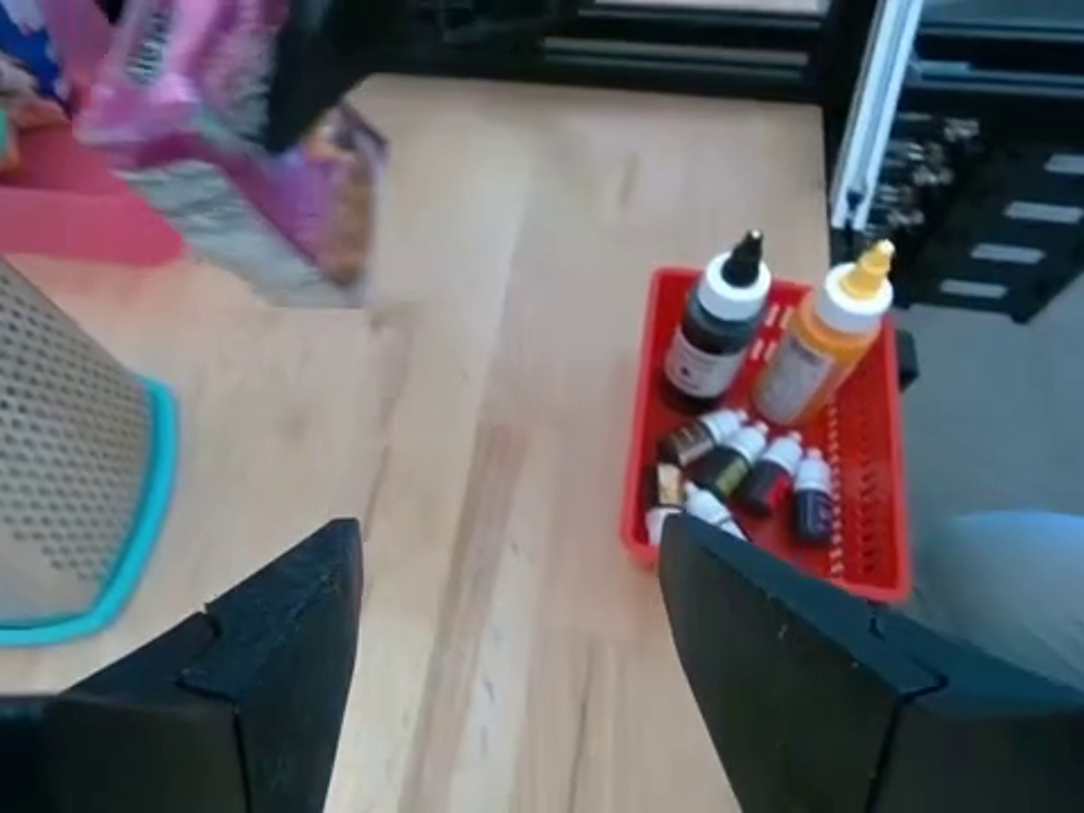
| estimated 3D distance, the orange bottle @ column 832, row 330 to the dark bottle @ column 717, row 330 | 4.7 cm |
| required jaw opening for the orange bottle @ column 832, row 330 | 3.4 cm |
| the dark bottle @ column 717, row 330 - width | 3.1 cm |
